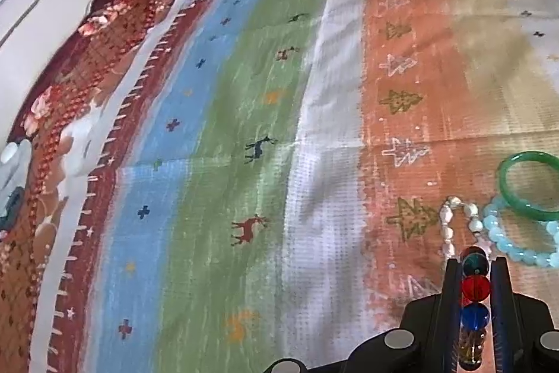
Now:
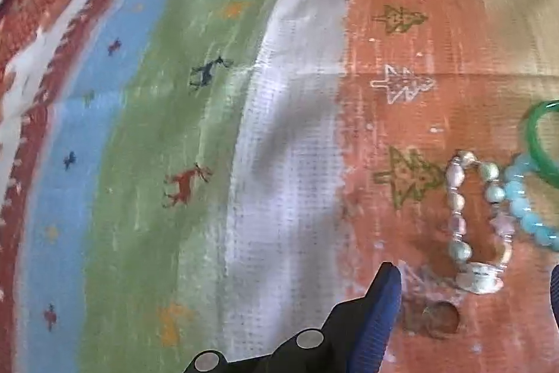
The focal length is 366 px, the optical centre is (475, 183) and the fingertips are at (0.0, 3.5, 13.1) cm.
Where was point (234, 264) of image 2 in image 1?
[288, 282]
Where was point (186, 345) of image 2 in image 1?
[250, 339]
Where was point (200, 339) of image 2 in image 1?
[262, 334]
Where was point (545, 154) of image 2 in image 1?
[513, 194]
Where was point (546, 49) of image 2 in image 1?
[516, 111]
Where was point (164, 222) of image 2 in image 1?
[233, 256]
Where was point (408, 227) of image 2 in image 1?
[414, 253]
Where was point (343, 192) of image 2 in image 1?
[366, 231]
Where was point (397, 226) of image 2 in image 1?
[405, 253]
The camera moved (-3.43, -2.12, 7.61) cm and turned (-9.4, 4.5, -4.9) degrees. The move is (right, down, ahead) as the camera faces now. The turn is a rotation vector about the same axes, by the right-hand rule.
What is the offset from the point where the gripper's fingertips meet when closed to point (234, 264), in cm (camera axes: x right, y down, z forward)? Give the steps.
Same point in image 1: (288, 282)
Lens distortion: large, but it has little effect on this depth
With the camera's turn undone = (288, 282) rotated by (9.4, -4.5, 4.9) degrees = (250, 205)
Disparity in y = 205 − 264 = -59 px
Pixels from centre = 205 − 183 = 22 px
Depth = (focal length × move down − pixels from centre × move ahead) ÷ disparity = (366 × (-2.12) − 22 × 7.61) ÷ (-59) = (-775.92 − 167.42) ÷ (-59) = -943.34 ÷ (-59) = 16.0 cm
Right of the camera ≈ -12.8 cm
Down from the camera ≈ 4.3 cm
From the fingertips = (right, down, depth) − fingertips = (-12.8, 4.3, 16.0) − (0.0, 3.5, 13.1) = (-12.8, 0.8, 2.9) cm
Between the fingers? no
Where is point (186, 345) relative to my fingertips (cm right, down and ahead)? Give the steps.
Same point in image 1: (250, 339)
Lens distortion: too large to triangulate
Estimated depth ≈ 13.0 cm
Right of the camera ≈ -14.9 cm
Down from the camera ≈ 8.4 cm
From the fingertips = (right, down, depth) − fingertips = (-14.9, 8.4, 13.0) − (0.0, 3.5, 13.1) = (-14.9, 4.9, -0.1) cm
Between the fingers? no
